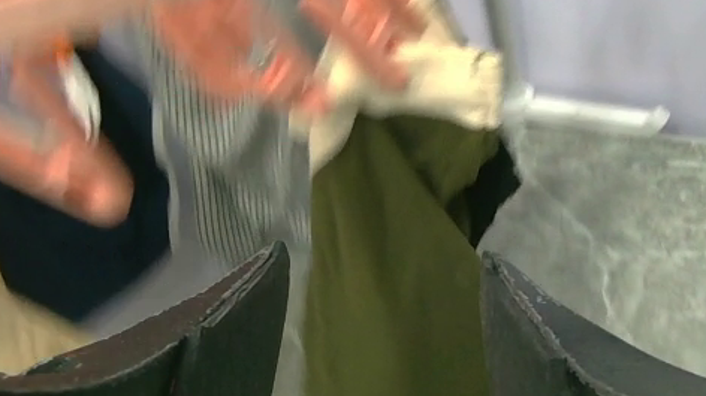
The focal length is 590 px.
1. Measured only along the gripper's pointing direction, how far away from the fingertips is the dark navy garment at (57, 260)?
roughly 6.5 inches
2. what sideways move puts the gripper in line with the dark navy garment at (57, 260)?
left 10.7 inches
